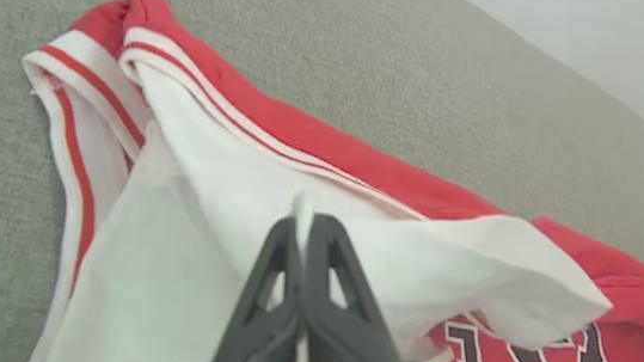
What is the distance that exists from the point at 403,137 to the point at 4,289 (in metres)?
0.210

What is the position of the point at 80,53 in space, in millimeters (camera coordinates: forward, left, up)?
(189, 79, 42)

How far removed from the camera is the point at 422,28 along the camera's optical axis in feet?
1.338

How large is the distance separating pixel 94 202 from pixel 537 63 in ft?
1.543

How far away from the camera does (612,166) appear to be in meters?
0.515

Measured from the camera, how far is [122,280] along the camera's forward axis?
0.169m

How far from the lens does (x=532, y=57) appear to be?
553mm

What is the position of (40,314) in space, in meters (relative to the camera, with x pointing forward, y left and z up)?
(0.157, 0.079, -0.038)

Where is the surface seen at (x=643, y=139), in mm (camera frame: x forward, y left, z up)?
(662, -355, 46)

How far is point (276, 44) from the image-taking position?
280 millimetres

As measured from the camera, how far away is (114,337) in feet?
0.525

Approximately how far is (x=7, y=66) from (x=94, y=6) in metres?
0.038

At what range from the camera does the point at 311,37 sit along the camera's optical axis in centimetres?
30.2

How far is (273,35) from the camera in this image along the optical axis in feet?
0.924

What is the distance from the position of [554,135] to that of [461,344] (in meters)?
0.265

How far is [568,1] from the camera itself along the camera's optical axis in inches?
29.00
